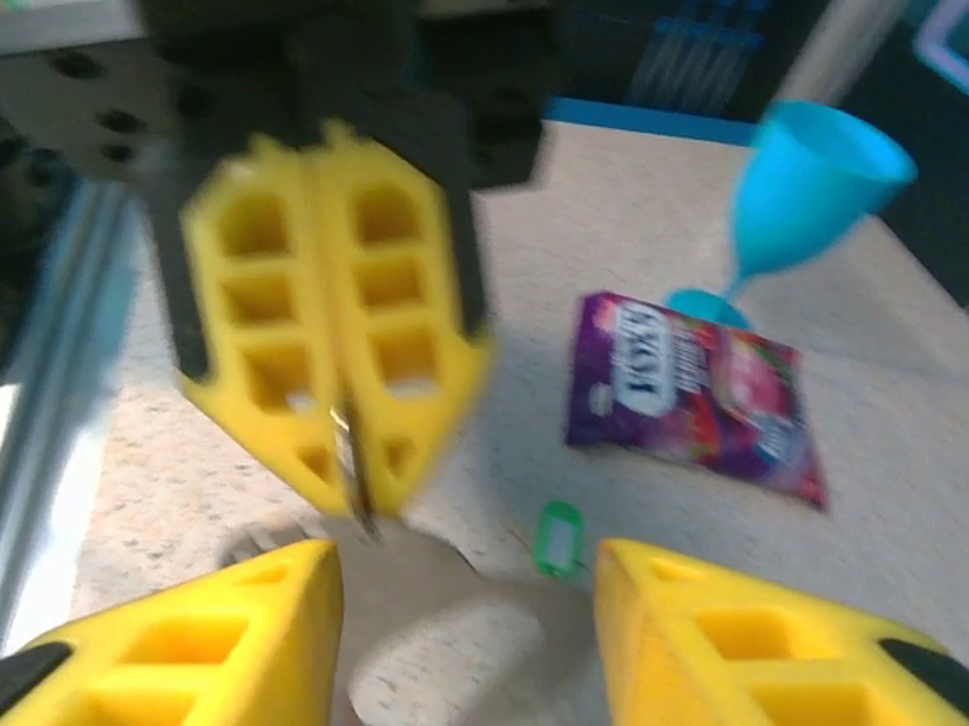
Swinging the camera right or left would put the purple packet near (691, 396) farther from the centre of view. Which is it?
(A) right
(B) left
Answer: B
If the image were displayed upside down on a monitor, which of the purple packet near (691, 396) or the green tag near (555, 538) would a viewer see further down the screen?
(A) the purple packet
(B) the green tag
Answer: A
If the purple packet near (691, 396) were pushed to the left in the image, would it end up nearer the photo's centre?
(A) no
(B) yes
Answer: B
